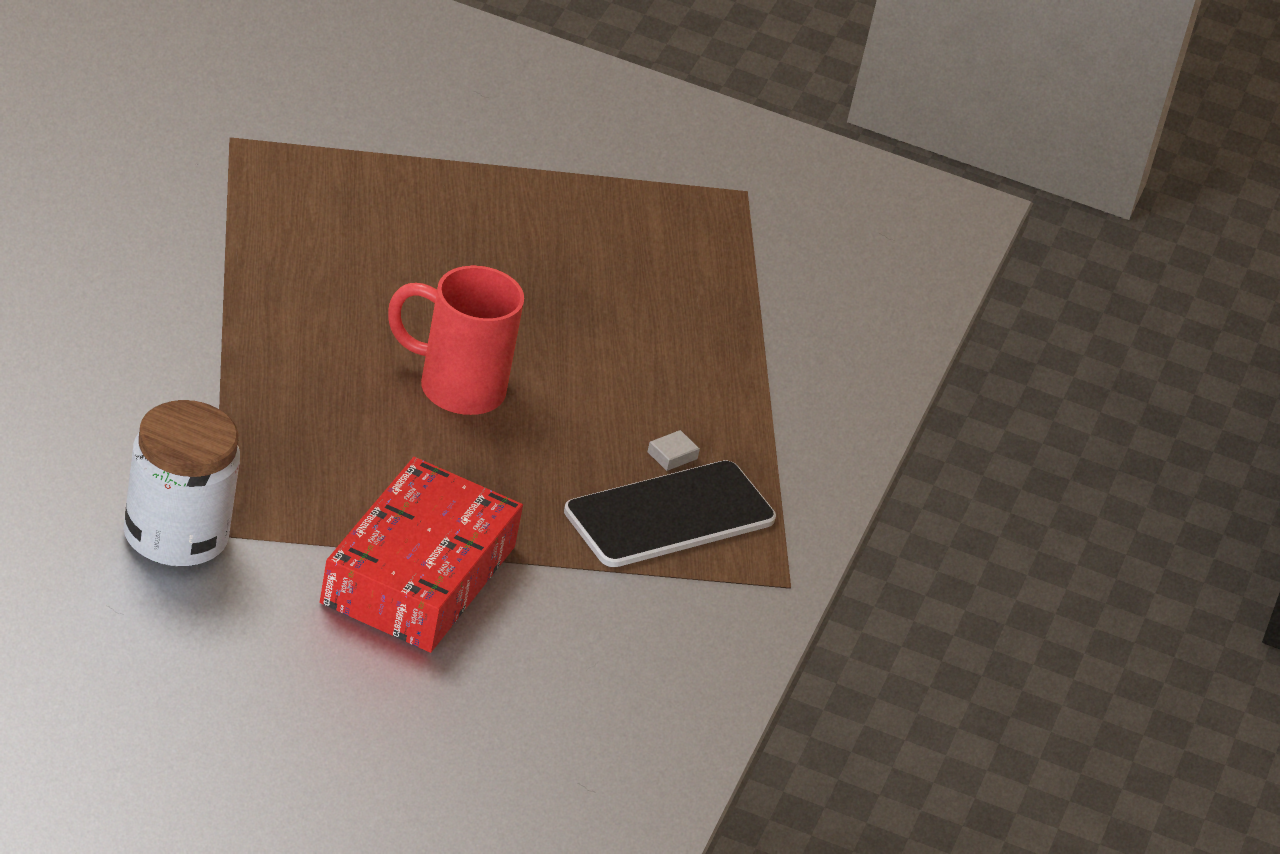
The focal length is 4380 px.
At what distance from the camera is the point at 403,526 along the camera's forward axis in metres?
3.210

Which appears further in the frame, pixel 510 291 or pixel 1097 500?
pixel 1097 500

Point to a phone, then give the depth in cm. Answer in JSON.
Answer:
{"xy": [669, 513], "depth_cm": 332.6}

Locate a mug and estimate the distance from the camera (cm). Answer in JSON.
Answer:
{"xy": [465, 337], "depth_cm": 334.0}

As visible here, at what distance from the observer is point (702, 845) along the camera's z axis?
10.090 feet

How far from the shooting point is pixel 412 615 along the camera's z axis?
124.54 inches

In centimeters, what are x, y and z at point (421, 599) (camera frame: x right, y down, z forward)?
(-15.7, 12.4, 315.3)

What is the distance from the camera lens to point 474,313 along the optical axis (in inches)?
134.04

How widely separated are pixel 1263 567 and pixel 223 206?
65.83 inches

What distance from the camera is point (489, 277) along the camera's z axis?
338.1 centimetres

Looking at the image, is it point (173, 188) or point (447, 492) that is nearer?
point (447, 492)

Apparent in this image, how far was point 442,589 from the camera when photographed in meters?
3.165

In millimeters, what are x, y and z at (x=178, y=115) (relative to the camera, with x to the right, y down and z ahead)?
(-381, -257, 3619)

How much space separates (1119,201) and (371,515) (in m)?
2.208

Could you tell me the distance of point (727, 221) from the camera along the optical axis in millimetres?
3632

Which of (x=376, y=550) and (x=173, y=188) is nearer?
(x=376, y=550)

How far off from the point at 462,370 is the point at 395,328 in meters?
0.072

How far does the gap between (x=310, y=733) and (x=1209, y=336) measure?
2.240 m

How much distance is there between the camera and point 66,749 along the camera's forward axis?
9.985ft
